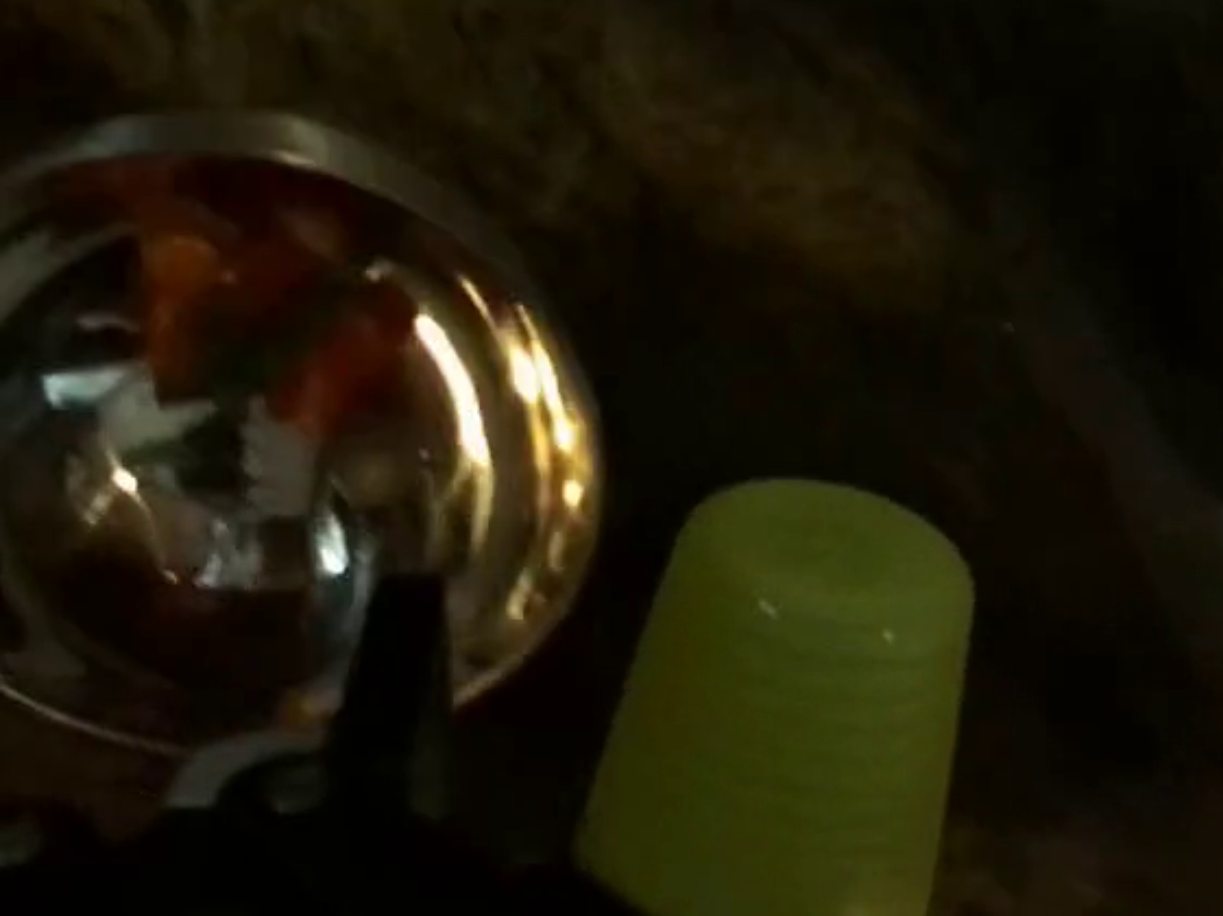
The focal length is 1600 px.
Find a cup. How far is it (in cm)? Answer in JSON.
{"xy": [790, 727], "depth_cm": 29.0}
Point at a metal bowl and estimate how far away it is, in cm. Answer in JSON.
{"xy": [234, 443], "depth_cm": 28.8}
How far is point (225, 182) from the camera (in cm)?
28.1
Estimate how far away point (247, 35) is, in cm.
27.7
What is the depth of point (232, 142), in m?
0.279
